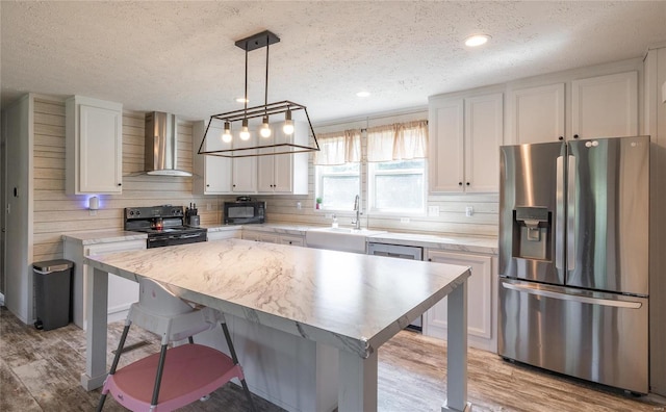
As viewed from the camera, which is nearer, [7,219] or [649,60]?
[649,60]

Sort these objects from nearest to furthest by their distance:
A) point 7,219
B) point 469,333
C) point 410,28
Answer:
1. point 410,28
2. point 469,333
3. point 7,219

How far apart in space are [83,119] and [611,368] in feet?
16.4

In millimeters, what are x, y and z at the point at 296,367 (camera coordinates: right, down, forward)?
(-216, 946, 2045)

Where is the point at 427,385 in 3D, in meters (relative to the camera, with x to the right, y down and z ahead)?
(0.66, 1.27, 2.46)

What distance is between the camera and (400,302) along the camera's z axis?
1387 mm

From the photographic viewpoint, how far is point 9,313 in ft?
12.6

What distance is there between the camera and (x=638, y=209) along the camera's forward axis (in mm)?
2275

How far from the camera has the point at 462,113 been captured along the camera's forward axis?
131 inches

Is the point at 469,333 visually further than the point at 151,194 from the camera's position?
No

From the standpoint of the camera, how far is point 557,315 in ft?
8.33

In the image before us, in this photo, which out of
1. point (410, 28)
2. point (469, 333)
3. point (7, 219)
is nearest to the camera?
point (410, 28)

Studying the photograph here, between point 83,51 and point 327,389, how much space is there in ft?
9.08

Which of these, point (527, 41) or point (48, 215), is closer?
point (527, 41)

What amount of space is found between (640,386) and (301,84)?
334 centimetres

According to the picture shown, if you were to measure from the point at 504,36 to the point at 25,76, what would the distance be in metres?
3.75

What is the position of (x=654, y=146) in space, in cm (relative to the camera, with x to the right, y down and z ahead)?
(219, -41, 238)

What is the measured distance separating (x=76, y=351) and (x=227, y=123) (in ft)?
7.82

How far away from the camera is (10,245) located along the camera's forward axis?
395 cm

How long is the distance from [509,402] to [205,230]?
358 cm

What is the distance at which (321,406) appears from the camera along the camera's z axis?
1.98 meters

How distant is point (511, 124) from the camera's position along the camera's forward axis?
9.87ft

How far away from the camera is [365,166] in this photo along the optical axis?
4.42m
